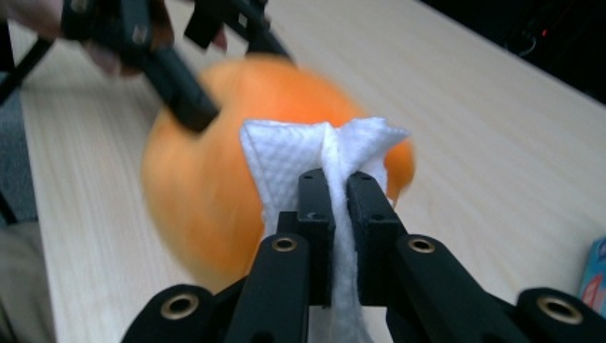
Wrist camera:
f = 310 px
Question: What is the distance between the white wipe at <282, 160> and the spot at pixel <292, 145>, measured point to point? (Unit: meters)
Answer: 0.007 m

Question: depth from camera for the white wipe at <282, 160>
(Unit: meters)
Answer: 0.106 m

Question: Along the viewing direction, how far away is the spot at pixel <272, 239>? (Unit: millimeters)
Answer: 71 mm

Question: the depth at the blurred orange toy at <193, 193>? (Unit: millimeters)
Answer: 127 mm

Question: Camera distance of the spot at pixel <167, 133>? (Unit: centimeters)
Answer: 12.7 cm

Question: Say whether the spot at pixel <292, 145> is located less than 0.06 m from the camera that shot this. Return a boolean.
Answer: false

